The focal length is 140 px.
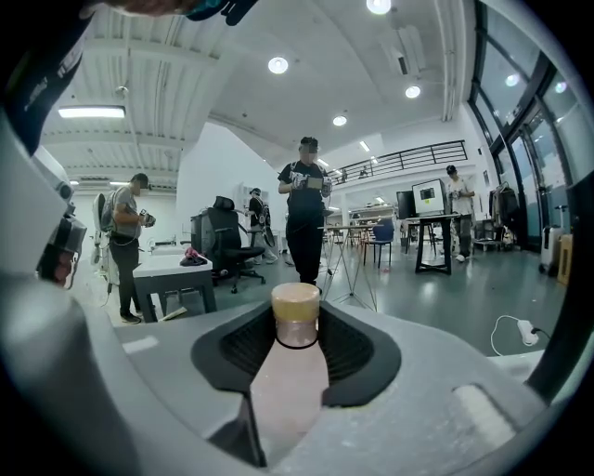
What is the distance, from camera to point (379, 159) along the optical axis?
508.1 centimetres

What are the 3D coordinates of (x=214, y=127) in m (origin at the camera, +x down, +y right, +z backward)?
(-2.625, -2.062, -2.714)

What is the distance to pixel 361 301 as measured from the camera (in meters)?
1.10

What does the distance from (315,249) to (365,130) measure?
21.716 feet

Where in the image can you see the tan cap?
[295,302]

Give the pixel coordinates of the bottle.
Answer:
(290, 391)

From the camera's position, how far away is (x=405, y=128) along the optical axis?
3.93 metres

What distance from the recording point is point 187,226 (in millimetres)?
1957

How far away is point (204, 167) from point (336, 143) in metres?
6.30

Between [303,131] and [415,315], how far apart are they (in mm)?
7308

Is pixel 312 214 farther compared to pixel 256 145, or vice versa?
pixel 256 145

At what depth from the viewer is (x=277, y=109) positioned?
441.9 cm

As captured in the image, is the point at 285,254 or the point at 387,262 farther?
the point at 285,254

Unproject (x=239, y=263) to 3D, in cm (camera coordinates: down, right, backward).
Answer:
(40.2, -75.1, -173.4)

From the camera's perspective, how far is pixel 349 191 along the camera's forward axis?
5.59 m

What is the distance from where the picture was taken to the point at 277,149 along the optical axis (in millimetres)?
7058

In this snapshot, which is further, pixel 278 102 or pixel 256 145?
pixel 256 145

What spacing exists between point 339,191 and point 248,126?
507.1cm

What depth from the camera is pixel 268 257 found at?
3.12 m
